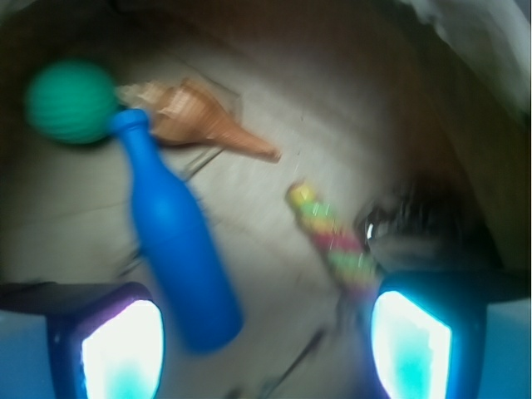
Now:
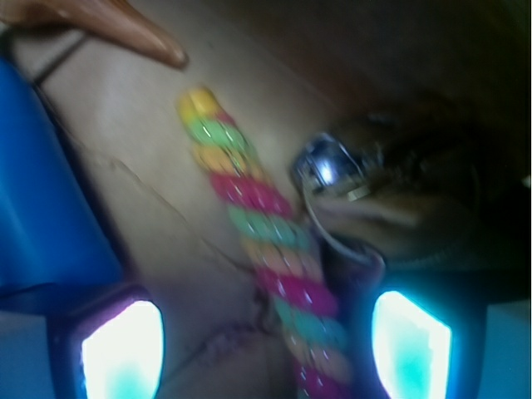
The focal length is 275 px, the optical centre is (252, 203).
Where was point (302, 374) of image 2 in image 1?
hidden
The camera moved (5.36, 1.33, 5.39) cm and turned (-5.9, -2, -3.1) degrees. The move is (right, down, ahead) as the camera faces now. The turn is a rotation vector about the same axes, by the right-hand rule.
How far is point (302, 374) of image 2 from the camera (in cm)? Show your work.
Same point in image 1: hidden, so can't triangulate
Depth ≈ 7.8 cm
